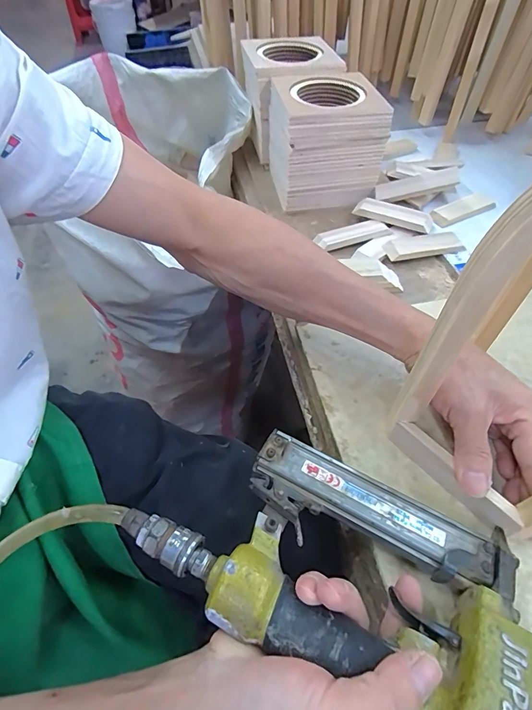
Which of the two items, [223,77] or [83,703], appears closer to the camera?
[83,703]

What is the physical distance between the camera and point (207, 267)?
32.2cm

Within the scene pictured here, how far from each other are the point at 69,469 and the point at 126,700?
6.44 inches

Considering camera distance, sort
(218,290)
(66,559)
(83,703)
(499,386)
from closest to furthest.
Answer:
(83,703)
(499,386)
(66,559)
(218,290)

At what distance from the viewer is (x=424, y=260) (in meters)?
0.456

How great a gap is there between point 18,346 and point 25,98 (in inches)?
6.27

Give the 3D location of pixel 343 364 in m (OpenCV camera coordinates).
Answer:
(0.073, 0.009, 0.356)

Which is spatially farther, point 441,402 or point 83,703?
point 441,402

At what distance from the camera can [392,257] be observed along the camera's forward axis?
1.462 ft

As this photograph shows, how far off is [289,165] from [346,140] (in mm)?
73

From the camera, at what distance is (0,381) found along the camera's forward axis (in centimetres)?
27.3

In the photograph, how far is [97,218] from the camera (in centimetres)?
27.9

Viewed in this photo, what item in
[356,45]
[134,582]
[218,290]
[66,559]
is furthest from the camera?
[356,45]

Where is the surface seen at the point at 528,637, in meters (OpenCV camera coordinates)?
(0.137, 0.147, 0.196)

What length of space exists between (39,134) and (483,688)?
1.246 feet

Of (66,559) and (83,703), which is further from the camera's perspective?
(66,559)

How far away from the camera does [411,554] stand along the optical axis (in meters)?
0.240

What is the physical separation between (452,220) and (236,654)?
51.0 centimetres

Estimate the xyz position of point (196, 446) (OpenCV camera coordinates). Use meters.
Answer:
(-0.061, 0.081, 0.332)

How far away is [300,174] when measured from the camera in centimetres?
47.8

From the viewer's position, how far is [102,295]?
0.594 metres

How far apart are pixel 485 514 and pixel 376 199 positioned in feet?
1.289

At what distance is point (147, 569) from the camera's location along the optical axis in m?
0.307
